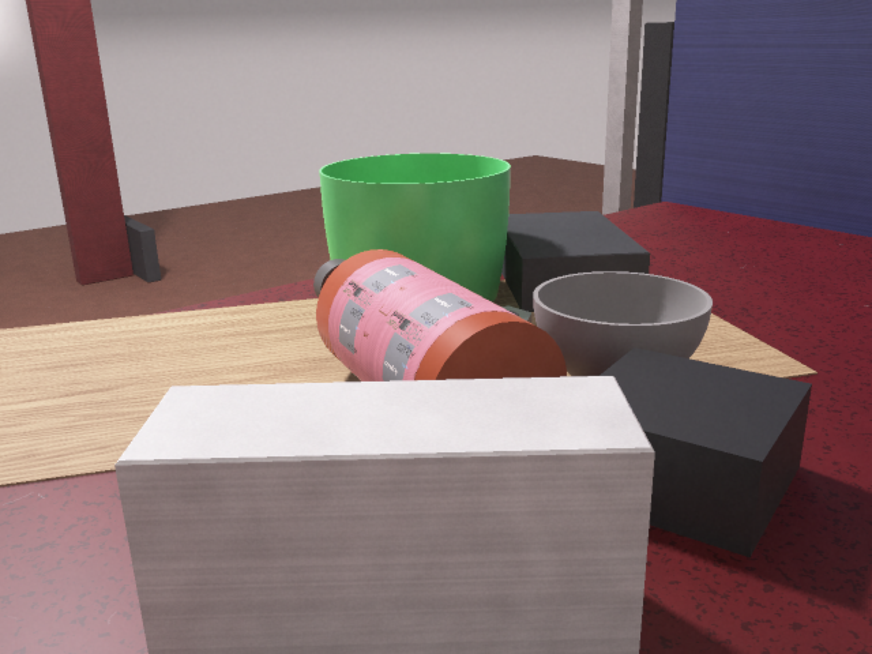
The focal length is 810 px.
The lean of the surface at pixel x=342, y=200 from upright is 1°.
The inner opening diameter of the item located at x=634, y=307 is 8.6 centimeters.
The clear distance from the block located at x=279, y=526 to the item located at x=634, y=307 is 12.3 centimeters.
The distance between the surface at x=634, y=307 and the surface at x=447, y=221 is 12.6 centimeters.
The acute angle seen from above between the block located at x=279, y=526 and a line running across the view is 1°.
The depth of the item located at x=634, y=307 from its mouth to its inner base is 3.8 centimeters.
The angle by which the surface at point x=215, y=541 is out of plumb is 0°.
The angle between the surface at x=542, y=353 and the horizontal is 90°.
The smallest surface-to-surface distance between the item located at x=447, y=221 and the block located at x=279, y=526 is 25.5 centimeters.
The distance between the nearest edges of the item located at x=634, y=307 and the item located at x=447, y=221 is 8.1 centimeters.
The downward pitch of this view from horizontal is 20°.
